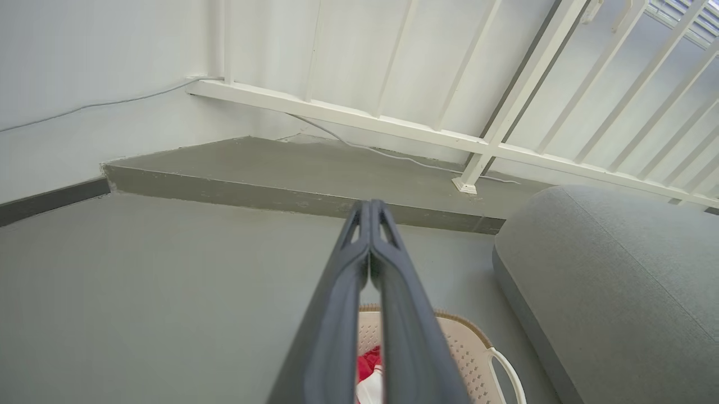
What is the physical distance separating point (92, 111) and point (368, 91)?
715mm

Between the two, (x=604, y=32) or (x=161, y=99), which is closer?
(x=161, y=99)

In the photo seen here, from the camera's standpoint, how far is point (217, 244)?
581 millimetres

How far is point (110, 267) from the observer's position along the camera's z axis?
47.7cm

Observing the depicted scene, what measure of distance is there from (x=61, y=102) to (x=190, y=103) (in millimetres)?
233

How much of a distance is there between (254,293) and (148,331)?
17.2 cm

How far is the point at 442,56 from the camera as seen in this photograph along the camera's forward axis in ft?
2.904

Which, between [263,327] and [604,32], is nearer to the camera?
[263,327]

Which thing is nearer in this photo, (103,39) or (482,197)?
(103,39)

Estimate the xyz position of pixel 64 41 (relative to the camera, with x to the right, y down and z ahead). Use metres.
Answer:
(-0.476, -0.246, 0.406)

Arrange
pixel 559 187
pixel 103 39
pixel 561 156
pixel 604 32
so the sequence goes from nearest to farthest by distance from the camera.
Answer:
1. pixel 103 39
2. pixel 559 187
3. pixel 604 32
4. pixel 561 156

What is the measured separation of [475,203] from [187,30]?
874mm

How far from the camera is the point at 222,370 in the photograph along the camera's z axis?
40.6 centimetres

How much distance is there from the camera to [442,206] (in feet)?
2.636

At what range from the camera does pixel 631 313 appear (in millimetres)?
377

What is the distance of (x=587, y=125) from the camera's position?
0.918 metres

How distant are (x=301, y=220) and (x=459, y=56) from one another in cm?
72.9

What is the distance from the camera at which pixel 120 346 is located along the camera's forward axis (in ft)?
1.284

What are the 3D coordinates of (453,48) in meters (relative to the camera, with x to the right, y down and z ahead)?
(0.308, -0.469, 0.872)

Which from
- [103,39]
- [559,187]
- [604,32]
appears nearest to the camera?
[103,39]

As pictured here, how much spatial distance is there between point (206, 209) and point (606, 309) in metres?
0.802

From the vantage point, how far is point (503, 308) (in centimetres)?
64.5

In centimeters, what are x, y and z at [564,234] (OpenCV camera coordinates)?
(38.9, 7.7, 50.4)
